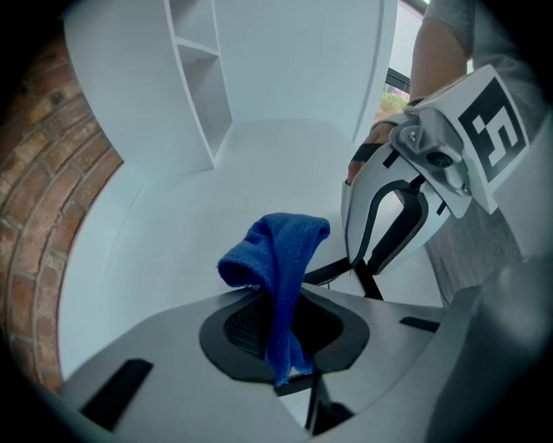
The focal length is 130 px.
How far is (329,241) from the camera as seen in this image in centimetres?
15.2

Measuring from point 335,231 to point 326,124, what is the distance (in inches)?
16.71

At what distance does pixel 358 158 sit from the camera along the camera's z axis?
0.339 feet

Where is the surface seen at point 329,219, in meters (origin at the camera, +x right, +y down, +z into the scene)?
(0.072, -0.002, 0.169)

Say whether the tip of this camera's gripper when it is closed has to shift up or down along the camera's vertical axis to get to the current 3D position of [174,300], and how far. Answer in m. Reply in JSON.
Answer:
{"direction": "down", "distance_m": 0.041}

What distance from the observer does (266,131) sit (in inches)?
13.41

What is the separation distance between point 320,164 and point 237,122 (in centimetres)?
40.1

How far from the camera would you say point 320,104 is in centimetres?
53.0

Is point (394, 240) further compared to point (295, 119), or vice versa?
point (295, 119)

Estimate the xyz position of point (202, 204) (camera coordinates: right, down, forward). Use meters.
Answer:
(-0.120, -0.027, 0.194)

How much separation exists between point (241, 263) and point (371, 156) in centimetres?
13.5

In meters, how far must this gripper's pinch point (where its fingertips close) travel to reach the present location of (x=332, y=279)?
0.054

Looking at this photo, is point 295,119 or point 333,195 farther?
point 295,119

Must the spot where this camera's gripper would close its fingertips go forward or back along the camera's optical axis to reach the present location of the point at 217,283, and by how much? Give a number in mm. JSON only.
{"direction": "forward", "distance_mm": 20}

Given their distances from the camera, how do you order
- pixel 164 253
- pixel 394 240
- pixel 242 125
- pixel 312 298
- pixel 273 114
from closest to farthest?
1. pixel 312 298
2. pixel 394 240
3. pixel 164 253
4. pixel 242 125
5. pixel 273 114

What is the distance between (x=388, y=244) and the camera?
0.105 metres

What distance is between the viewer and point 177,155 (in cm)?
21.4

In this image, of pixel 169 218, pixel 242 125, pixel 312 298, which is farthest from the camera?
pixel 242 125

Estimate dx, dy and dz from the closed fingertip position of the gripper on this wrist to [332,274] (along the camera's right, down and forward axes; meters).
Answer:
(0.052, 0.004, 0.018)

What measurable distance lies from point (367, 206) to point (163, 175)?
385 mm

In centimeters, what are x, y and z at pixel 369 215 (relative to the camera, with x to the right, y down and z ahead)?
(7.7, -0.4, 9.5)

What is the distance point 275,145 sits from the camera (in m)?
0.286

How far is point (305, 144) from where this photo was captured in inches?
11.21

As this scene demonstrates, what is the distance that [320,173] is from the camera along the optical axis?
22.3cm

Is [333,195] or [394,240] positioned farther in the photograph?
[333,195]

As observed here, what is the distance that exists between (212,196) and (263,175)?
3.71 inches

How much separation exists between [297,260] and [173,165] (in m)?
0.317
